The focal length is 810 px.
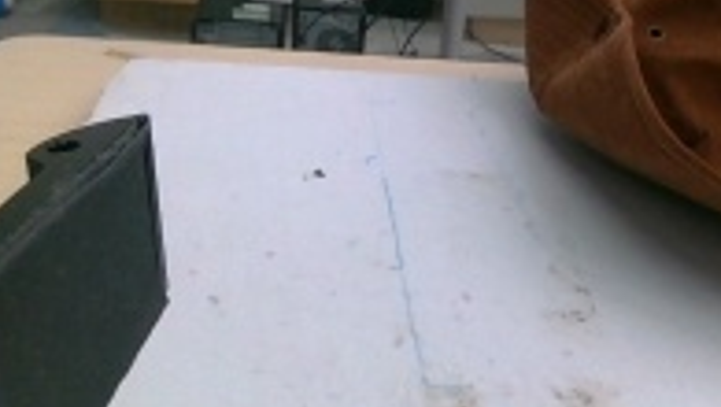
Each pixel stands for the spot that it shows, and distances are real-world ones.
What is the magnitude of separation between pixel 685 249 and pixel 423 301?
0.363 ft

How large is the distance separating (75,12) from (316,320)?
101.46 inches

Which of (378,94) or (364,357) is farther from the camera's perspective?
(378,94)

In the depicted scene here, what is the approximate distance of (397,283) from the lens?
10.76 inches

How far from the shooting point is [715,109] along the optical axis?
0.338 m

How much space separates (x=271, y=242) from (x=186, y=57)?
0.232 m

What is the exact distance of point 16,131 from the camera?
38.7 centimetres

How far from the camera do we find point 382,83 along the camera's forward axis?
43.7 cm

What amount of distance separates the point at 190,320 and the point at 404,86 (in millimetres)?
223

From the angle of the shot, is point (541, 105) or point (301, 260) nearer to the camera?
point (301, 260)

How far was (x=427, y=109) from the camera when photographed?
410 millimetres

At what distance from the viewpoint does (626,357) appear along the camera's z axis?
245mm

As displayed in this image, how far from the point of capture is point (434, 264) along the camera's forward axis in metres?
0.283

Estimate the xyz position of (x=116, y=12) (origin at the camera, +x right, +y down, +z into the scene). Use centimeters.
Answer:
(-74.8, -58.9, 247.7)

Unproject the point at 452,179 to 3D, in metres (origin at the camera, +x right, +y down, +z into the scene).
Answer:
(0.040, -0.011, 0.341)

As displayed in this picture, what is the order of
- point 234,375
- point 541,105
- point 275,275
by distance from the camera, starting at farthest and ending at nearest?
1. point 541,105
2. point 275,275
3. point 234,375

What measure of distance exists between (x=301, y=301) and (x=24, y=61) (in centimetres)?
29.6

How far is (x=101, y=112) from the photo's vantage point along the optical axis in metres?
0.387

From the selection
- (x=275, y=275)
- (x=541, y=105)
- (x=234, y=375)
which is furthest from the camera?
(x=541, y=105)

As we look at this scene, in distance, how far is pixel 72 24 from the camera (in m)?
2.475

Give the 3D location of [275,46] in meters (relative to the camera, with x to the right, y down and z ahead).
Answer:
(-0.159, -0.299, 1.515)

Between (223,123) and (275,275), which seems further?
(223,123)

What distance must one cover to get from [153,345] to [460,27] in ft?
5.672
